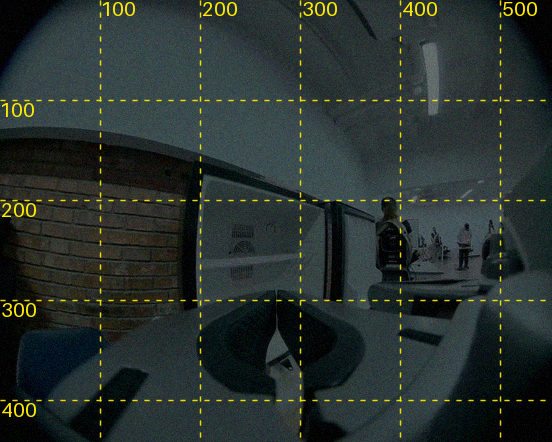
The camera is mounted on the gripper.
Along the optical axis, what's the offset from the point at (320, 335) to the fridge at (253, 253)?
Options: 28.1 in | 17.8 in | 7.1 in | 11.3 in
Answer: 17.8 in
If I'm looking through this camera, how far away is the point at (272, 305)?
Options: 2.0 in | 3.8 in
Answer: 3.8 in
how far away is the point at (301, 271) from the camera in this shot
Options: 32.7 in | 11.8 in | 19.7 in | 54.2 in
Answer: 19.7 in
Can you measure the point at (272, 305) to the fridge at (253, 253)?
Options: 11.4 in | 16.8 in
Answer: 16.8 in
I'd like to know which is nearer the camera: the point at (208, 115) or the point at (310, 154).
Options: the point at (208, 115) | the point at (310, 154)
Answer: the point at (208, 115)
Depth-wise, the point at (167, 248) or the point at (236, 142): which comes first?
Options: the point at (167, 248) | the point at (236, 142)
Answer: the point at (167, 248)
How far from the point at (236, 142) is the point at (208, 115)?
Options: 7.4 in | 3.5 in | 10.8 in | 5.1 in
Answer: 7.4 in
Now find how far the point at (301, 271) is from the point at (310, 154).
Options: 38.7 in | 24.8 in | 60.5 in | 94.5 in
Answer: 38.7 in
